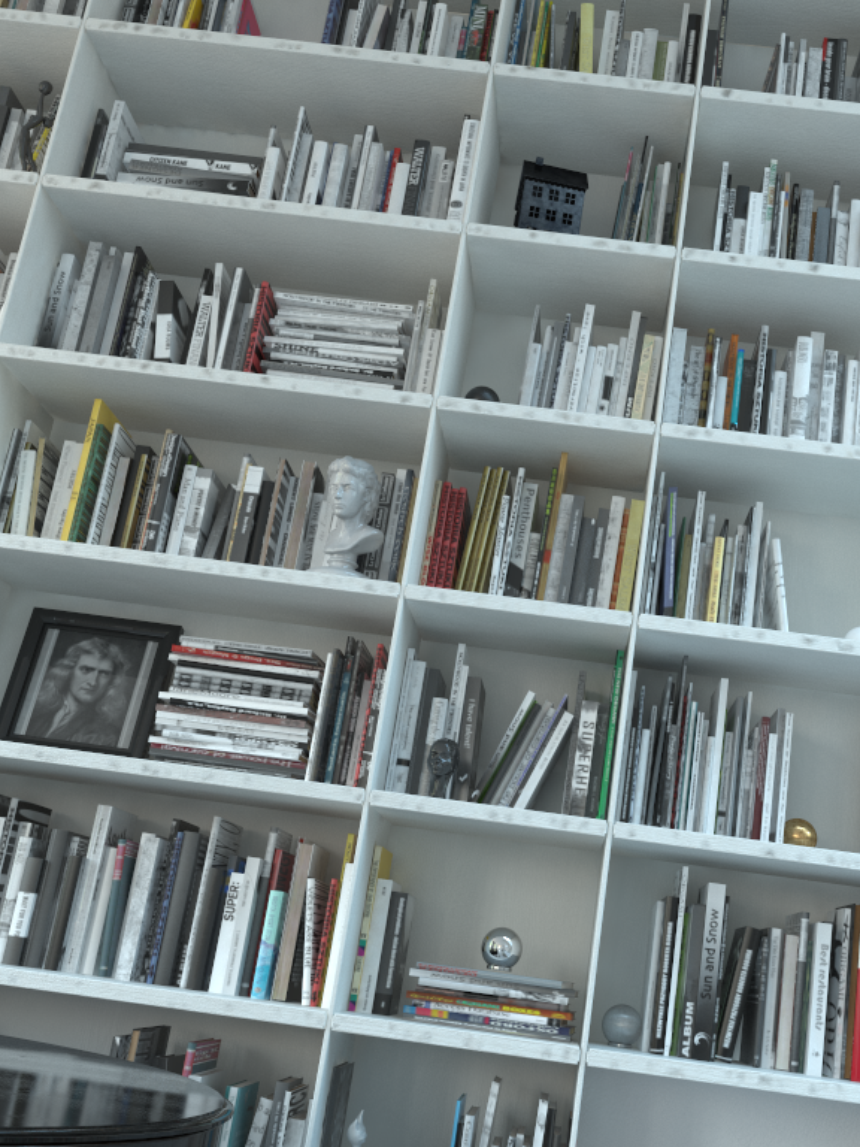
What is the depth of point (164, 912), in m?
2.40
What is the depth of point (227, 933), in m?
2.39
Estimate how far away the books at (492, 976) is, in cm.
231.5
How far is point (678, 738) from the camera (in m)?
2.50
